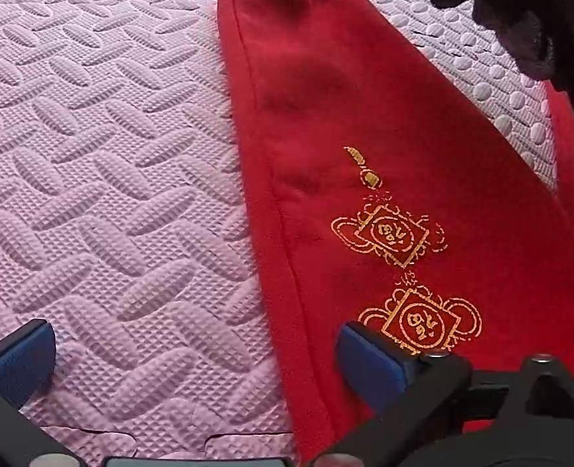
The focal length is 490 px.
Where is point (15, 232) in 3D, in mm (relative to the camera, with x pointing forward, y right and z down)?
(167, -104, 1)

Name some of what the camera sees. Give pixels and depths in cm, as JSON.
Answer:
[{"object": "pink foam mat", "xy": [31, 109], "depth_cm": 20.8}, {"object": "red garment", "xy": [391, 141], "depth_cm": 24.6}]

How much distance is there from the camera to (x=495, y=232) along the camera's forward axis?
223 millimetres

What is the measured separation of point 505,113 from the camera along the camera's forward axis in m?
0.322

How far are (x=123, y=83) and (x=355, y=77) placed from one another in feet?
0.431

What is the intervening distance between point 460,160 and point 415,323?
0.104 metres

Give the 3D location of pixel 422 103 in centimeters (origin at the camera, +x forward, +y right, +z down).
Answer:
(26.7, 8.0, -7.3)

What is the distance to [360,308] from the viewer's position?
7.06 inches

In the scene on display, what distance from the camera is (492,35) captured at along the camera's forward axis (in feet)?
1.335

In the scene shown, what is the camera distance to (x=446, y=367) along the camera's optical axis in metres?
0.099

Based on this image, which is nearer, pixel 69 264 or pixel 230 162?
pixel 69 264

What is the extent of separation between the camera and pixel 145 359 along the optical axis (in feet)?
0.508

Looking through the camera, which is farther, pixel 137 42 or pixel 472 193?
pixel 137 42

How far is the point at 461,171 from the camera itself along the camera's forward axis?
242 millimetres

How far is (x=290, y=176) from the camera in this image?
0.678ft

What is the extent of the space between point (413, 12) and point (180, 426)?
0.376 metres

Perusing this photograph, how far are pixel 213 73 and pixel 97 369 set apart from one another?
0.173 meters

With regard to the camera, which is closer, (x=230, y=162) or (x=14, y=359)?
(x=14, y=359)
